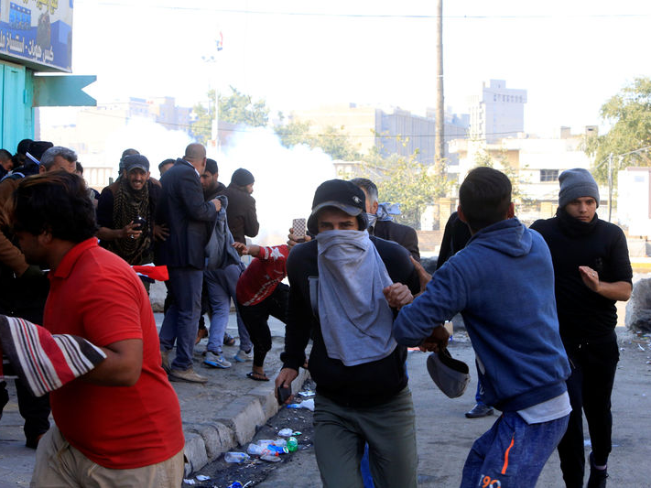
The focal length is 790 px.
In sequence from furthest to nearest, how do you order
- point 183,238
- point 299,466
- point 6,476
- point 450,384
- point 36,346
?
1. point 183,238
2. point 299,466
3. point 6,476
4. point 450,384
5. point 36,346

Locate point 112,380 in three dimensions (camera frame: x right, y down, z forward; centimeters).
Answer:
(-63, 41, 236)

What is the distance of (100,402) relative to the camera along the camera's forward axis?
8.21ft

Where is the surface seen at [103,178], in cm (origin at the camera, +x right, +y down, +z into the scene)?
(-1474, -439, 5285)

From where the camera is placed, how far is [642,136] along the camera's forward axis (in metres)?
44.5

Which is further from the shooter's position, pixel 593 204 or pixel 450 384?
pixel 593 204

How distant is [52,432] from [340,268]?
4.28 feet

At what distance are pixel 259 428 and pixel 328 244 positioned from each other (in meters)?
3.65

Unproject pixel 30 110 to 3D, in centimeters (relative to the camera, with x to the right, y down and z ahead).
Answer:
(-393, -178, 1059)

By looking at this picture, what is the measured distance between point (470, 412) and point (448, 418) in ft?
0.68

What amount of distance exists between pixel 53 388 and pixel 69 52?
965cm

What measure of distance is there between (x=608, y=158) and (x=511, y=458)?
45715mm

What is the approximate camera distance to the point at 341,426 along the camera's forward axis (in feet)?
11.1

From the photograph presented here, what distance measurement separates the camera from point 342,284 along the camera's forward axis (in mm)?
3390

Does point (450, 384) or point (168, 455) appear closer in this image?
point (168, 455)

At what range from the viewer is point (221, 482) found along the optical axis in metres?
5.24

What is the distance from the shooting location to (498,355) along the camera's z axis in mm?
2979

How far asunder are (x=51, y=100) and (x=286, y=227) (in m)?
30.1

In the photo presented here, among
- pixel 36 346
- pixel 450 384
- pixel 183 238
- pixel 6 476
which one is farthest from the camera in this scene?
pixel 183 238

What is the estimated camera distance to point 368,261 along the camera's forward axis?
134 inches

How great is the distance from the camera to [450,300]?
2914 mm

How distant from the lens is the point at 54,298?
2.57m
